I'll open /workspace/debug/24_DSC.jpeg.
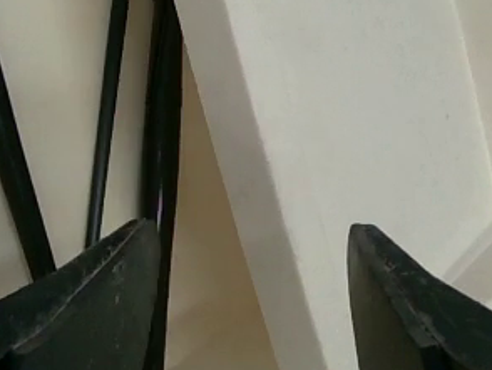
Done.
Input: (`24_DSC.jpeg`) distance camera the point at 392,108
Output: 25.1 cm
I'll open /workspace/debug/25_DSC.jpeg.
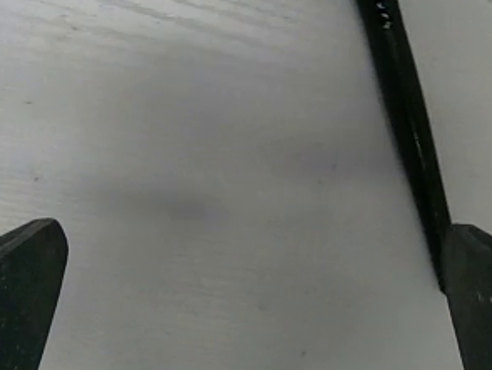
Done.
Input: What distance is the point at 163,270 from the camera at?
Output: 23.9 cm
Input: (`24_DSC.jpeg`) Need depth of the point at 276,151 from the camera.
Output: 19.4 cm
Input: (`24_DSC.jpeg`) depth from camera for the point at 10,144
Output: 21.0 cm
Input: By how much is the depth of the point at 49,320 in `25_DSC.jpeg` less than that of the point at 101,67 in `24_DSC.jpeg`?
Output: 11.1 cm
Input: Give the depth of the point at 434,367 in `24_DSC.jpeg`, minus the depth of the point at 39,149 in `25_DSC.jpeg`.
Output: -15.2 cm
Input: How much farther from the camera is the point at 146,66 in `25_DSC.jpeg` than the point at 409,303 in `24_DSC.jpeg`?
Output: 12.9 cm
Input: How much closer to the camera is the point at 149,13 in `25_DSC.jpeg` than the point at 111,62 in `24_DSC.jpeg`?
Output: 3.5 cm
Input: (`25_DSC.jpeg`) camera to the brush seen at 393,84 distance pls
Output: 22.8 cm
